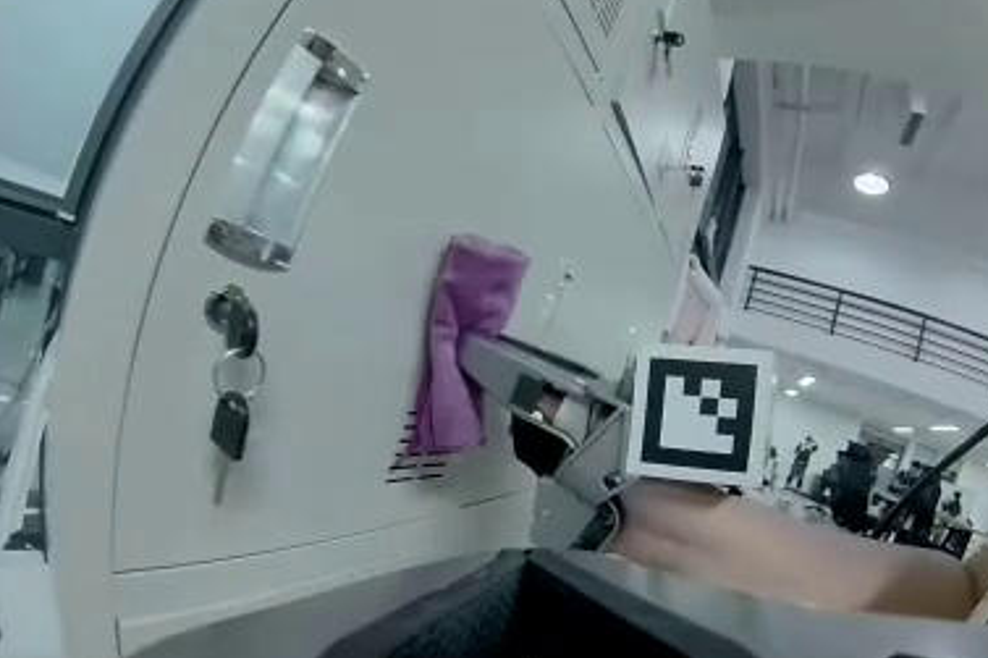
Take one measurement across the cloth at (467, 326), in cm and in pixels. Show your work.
Real size ≈ 14.4 cm
Opposite edges: (436, 453), (489, 242)
Size in pixels = √((489 - 436)² + (453 - 242)²) = 218 px
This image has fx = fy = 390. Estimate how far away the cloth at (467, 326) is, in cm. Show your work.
Distance = focal length · real size / size in pixels = 390 · 14.4 / 218 = 25.8 cm
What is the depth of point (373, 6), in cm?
15.4
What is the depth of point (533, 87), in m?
0.27
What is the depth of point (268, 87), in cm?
13.4
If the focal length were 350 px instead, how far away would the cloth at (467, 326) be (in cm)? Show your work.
Distance = focal length · real size / size in pixels = 350 · 14.4 / 218 = 23.1 cm
